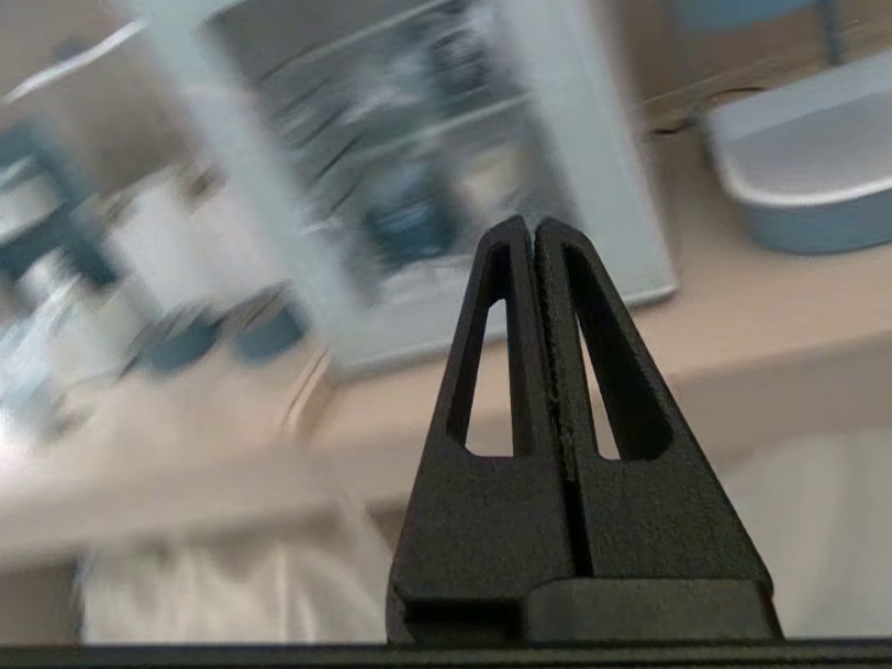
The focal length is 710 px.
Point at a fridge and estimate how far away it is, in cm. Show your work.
Position in the image: (386, 55)
Edge pixels: (212, 158), (617, 52)
Size in the image = √((617 - 212)² + (158 - 52)²) = 419 px
Physical size ≈ 40.1 cm
Distance = focal length · physical size / size in the image = 710 · 40.1 / 419 = 67.9 cm
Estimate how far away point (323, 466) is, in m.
0.768
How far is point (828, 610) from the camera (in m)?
0.797
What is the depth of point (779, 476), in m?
0.775
